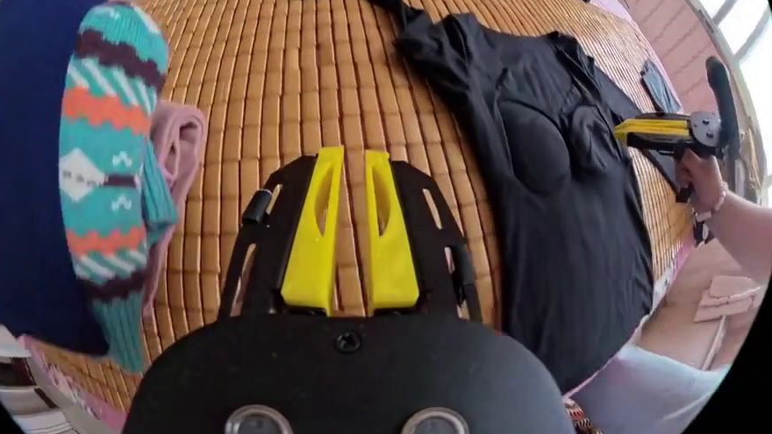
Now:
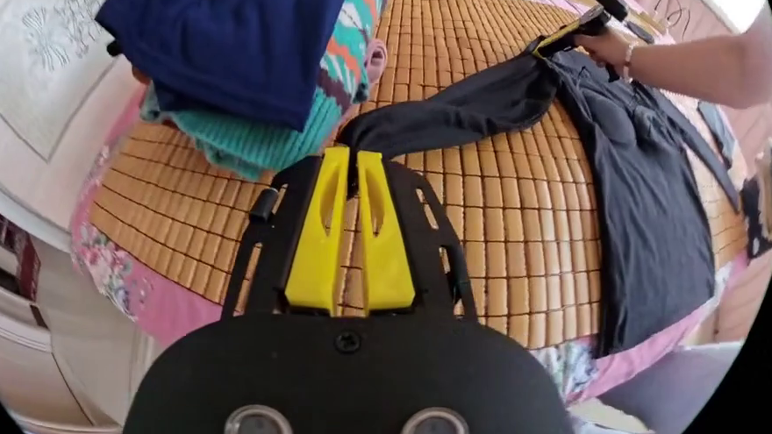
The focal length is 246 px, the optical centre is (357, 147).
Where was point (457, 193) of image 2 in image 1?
hidden
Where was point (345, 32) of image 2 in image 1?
[84, 206]
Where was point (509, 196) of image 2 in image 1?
hidden
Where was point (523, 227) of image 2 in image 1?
hidden
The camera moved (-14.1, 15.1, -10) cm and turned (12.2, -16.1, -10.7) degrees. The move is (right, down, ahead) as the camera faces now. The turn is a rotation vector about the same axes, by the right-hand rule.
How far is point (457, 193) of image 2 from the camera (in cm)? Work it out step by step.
Same point in image 1: hidden, so can't triangulate
Depth ≈ 26.9 cm
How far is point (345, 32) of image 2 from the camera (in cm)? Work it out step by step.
Same point in image 1: (84, 206)
Lens distortion: too large to triangulate
Depth ≈ 23.8 cm
